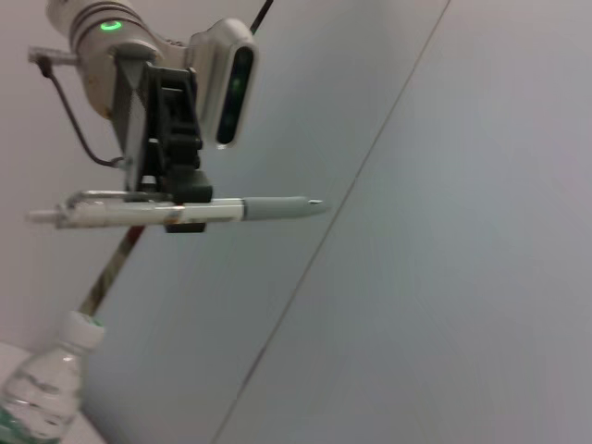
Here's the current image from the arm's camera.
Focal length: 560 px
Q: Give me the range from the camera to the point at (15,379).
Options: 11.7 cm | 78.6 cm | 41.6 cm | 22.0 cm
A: 41.6 cm
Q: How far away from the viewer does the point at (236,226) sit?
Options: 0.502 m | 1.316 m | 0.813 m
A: 0.813 m
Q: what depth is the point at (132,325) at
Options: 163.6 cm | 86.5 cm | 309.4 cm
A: 86.5 cm
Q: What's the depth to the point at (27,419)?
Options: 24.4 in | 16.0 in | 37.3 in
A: 16.0 in
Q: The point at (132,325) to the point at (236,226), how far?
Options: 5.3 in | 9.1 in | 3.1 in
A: 9.1 in
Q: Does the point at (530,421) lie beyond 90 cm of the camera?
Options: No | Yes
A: No
